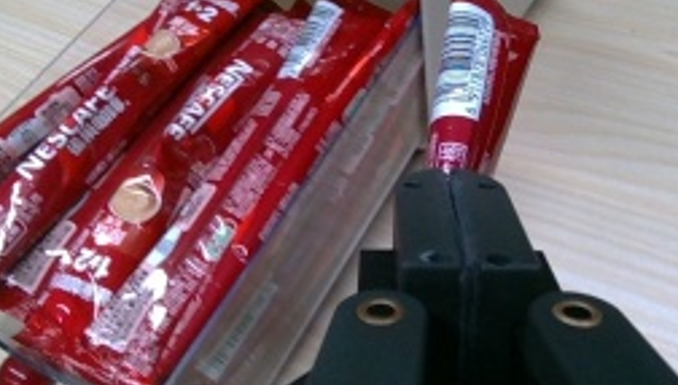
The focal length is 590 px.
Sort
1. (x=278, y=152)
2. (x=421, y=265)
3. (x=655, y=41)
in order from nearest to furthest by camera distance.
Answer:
(x=421, y=265) → (x=278, y=152) → (x=655, y=41)

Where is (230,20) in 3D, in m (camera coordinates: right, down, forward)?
(-0.041, -0.066, 0.225)

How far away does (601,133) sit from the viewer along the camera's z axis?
0.840 feet

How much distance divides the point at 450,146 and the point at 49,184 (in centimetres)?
13.5

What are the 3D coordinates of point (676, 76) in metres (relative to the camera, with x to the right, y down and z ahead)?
(0.165, -0.056, 0.270)

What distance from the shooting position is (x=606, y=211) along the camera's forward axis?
23.2 centimetres

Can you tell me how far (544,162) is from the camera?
0.824 feet

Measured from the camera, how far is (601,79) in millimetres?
276

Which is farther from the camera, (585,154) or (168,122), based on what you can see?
(585,154)

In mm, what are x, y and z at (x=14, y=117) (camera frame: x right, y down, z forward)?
(-111, -26, 210)

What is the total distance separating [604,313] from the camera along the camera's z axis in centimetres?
6.9

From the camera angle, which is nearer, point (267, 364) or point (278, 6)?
point (267, 364)

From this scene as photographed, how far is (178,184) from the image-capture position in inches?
7.84

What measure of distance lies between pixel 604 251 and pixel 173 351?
0.161m

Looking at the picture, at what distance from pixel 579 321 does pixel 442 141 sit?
0.205ft

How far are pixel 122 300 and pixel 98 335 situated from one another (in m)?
0.011

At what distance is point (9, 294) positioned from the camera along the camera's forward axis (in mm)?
193

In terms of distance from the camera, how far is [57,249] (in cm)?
19.6

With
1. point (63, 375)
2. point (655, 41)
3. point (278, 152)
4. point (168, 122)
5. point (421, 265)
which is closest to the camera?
point (421, 265)

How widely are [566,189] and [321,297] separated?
4.44 inches

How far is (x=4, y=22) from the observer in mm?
377

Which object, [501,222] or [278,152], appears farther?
[278,152]

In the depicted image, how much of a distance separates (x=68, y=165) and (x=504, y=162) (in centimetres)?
17.1
